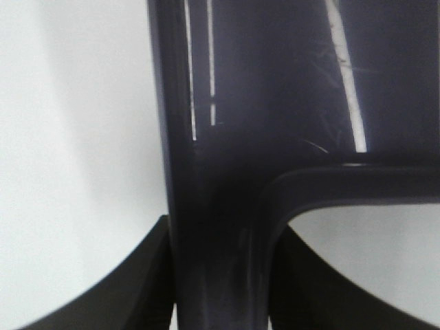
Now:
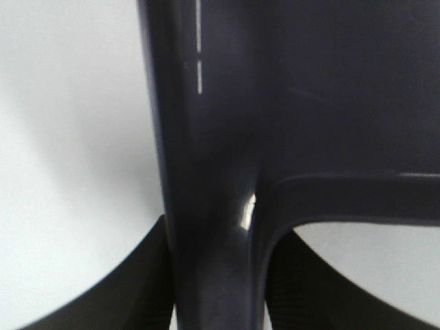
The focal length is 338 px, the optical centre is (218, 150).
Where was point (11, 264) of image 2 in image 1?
[56, 181]
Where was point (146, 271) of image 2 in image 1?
on the gripper
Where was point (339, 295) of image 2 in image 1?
on the gripper
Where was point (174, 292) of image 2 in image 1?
on the gripper
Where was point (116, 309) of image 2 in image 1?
on the gripper
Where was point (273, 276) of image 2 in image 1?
on the gripper
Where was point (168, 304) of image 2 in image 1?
on the gripper
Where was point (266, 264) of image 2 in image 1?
on the gripper
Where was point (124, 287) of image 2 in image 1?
on the gripper
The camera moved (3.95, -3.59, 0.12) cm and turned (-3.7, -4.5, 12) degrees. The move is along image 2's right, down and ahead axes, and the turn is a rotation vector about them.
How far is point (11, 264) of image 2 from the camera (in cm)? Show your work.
Same point in image 1: (56, 181)
Lens distortion: small
Without the rotation = (56, 181) rotated by (3.7, 4.5, -12) degrees = (96, 188)
Parallax in x = 96 - 11 = 85 px
Pixels from centre = 96 - 218 = -122 px
Depth = (focal length · move right - pixels from centre · move ahead) / parallax = (338 · 3.95 - (-122) · 0.12) / 85 = (1335.1 - (-14.64)) / 85 = 1349.74 / 85 = 15.9 cm
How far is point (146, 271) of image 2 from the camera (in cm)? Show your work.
Same point in image 1: it moves with the camera, so can't triangulate
Depth ≈ 8.2 cm
